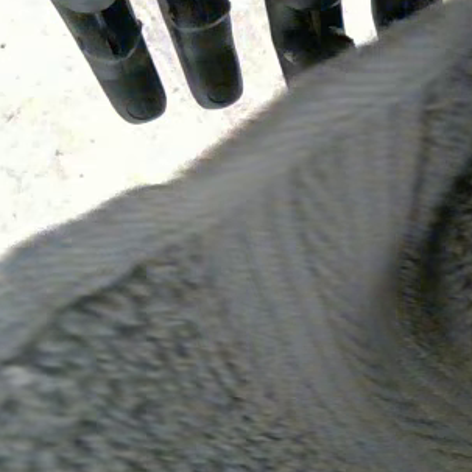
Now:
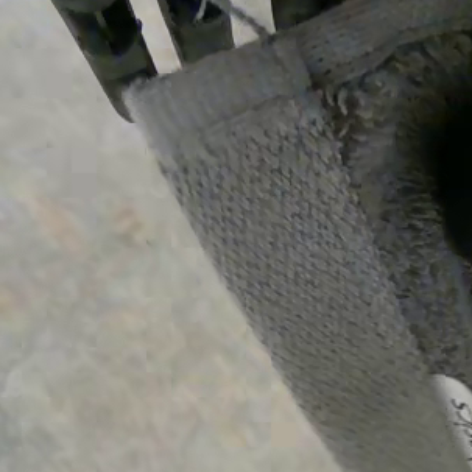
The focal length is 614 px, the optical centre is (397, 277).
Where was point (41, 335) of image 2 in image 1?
out of view
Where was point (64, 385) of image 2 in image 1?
out of view
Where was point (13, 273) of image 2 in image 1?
out of view
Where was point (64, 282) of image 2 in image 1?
out of view
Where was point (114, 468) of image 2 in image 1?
out of view
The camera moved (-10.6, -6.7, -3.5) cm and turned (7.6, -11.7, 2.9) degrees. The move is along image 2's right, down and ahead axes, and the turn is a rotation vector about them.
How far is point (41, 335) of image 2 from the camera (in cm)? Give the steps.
Match in image 1: out of view, so can't triangulate
Estimated depth: about 63.0 cm
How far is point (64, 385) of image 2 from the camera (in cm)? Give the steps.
Match in image 1: out of view, so can't triangulate
Estimated depth: about 63.5 cm
